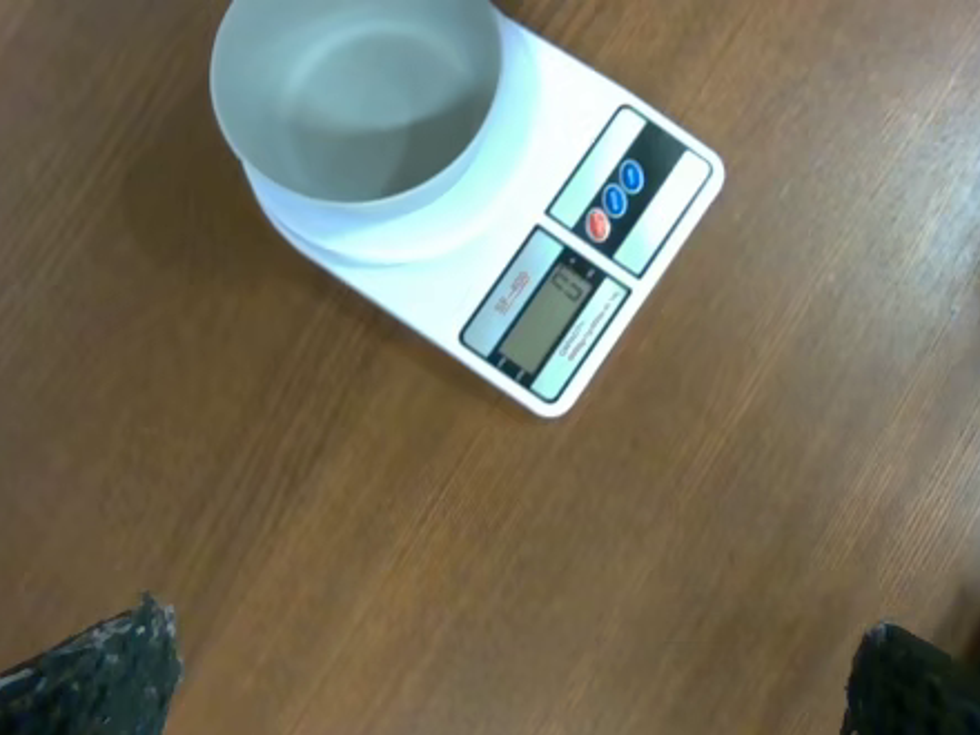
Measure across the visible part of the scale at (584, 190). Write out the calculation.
Real size ≈ 15.2 cm
Opposite edges: (398, 317), (574, 60)
Size in pixels = √((574 − 398)² + (317 − 60)²) = 311 px
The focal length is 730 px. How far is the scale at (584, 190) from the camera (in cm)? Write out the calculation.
Depth = focal length × real size ÷ size in pixels = 730 × 15.2 ÷ 311 = 35.7 cm
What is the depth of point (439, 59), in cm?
33.4
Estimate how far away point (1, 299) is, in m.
0.378
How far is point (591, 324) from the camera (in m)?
0.345
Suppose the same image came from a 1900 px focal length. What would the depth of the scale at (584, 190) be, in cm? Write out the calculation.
Depth = focal length × real size ÷ size in pixels = 1900 × 15.2 ÷ 311 = 92.9 cm
